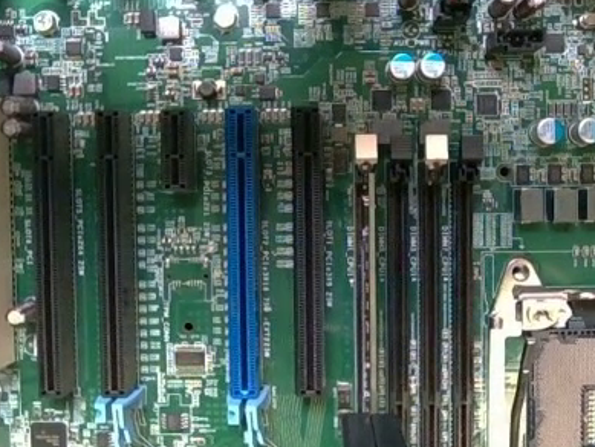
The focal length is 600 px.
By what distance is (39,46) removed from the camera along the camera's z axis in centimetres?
19.7

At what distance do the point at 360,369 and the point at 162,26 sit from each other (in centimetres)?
12.8

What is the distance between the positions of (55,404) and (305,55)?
0.141 meters

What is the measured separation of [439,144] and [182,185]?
0.263 ft

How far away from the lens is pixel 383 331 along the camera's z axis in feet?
0.637

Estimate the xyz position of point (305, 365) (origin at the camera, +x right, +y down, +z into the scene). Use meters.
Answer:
(0.003, 0.045, 0.194)

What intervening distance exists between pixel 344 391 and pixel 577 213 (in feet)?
0.305

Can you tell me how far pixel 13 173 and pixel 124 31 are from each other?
0.059 m

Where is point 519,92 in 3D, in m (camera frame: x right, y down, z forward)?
(0.071, -0.042, 0.188)

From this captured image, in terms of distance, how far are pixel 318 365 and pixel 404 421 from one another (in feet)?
0.110

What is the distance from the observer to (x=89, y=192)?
198 mm

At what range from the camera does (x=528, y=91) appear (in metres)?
0.188

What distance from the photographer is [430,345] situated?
0.193 m

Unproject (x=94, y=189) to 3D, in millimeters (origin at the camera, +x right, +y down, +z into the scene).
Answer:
(-66, -11, 198)

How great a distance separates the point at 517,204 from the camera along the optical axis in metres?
0.187

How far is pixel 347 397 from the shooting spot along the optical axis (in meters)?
0.197

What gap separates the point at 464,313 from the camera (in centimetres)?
19.2

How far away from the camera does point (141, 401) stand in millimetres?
201
